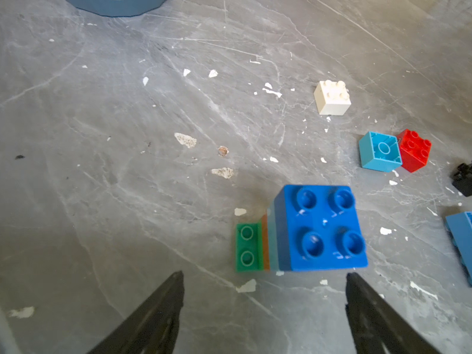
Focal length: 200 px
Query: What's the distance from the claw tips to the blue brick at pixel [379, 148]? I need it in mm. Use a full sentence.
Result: Measured from the fingertips, the blue brick at pixel [379, 148] is 176 millimetres away.
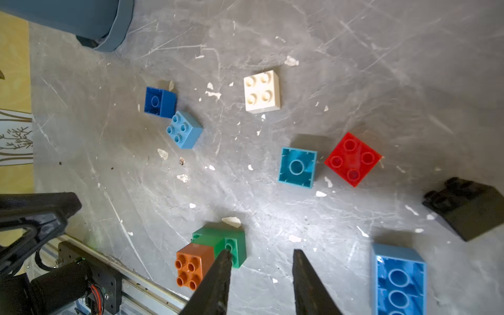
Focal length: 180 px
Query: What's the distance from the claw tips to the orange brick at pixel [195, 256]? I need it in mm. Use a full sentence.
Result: Measured from the fingertips, the orange brick at pixel [195, 256] is 101 millimetres away.
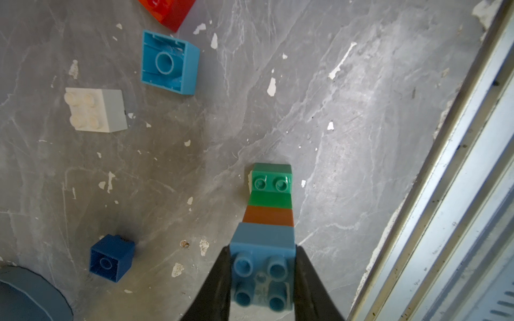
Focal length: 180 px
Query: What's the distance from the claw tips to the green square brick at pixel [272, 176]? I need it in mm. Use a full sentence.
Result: Measured from the fingertips, the green square brick at pixel [272, 176] is 51 millimetres away.
